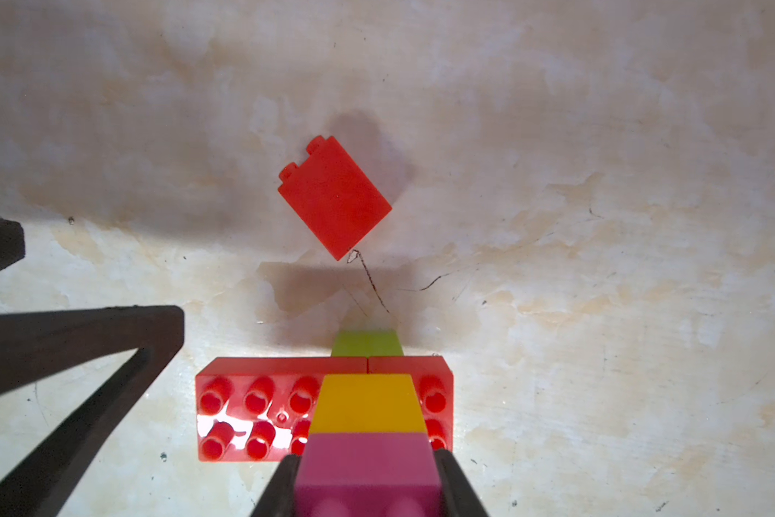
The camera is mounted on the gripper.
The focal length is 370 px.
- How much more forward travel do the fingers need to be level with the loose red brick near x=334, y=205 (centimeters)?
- Something like 9cm.
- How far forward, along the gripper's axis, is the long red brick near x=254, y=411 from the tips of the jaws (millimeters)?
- 35mm forward.
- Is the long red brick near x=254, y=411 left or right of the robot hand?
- Left for the long red brick near x=254, y=411.
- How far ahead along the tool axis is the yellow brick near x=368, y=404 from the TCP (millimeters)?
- That'd be 18mm.
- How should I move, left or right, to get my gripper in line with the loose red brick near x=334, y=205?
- I'd say left.
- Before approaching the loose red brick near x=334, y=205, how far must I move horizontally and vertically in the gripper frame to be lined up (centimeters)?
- Go 2cm left and 4cm up.
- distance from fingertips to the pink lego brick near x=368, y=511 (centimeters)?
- Looks like 2cm.
